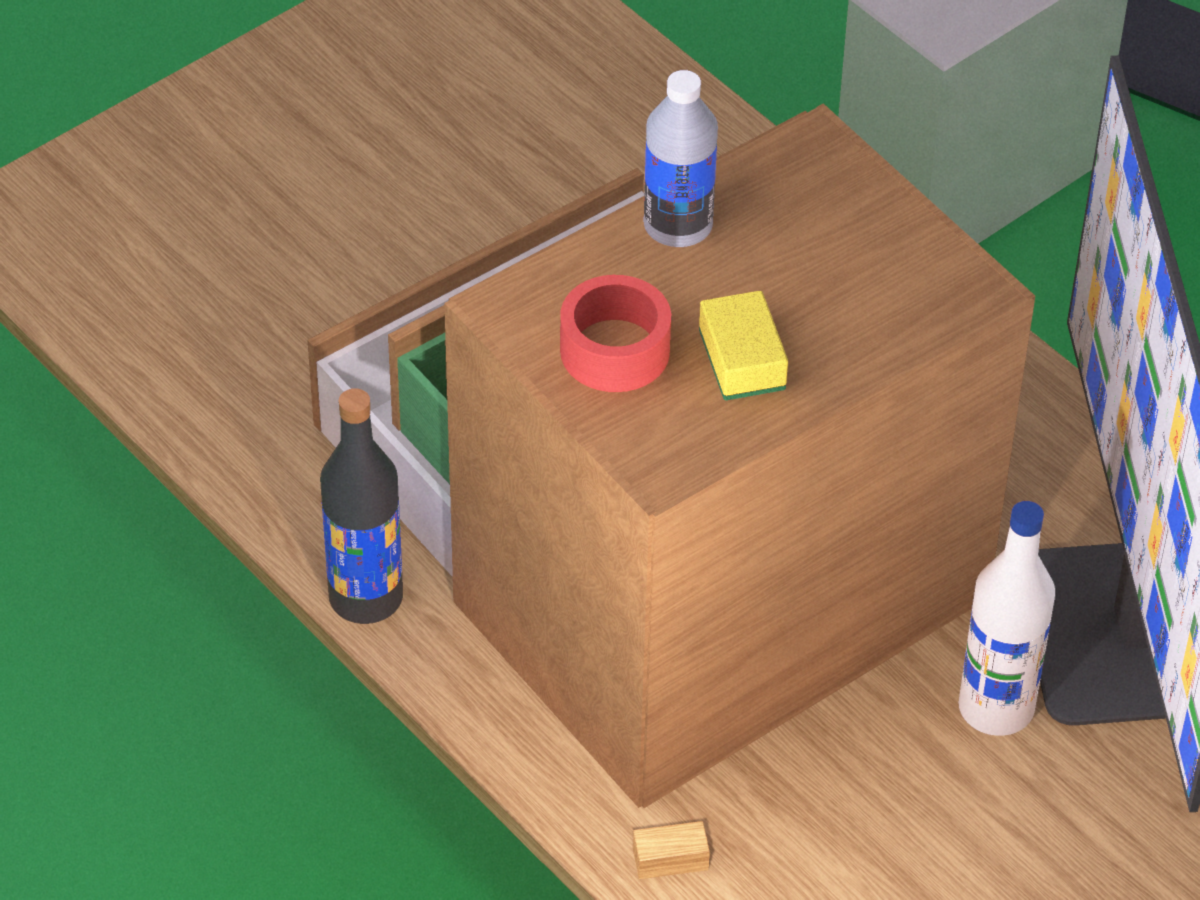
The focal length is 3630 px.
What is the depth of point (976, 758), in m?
3.575
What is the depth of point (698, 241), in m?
3.404
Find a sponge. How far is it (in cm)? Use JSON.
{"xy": [743, 345], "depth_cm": 326.8}
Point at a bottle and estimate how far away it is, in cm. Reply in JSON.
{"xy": [680, 165], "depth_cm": 331.8}
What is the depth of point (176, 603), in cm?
472.5
